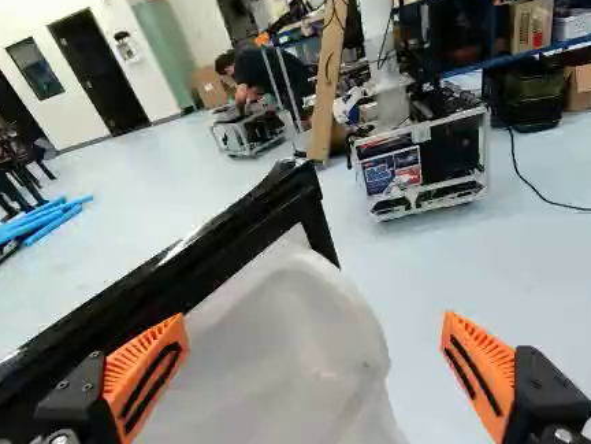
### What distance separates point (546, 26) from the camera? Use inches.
Maybe 72.0in.

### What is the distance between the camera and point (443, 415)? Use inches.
Depth: 30.8in.

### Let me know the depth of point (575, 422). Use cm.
9.8cm.

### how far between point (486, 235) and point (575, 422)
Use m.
About 1.382m apart.

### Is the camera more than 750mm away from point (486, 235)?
yes

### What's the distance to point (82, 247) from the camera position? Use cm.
Approximately 255.2cm.

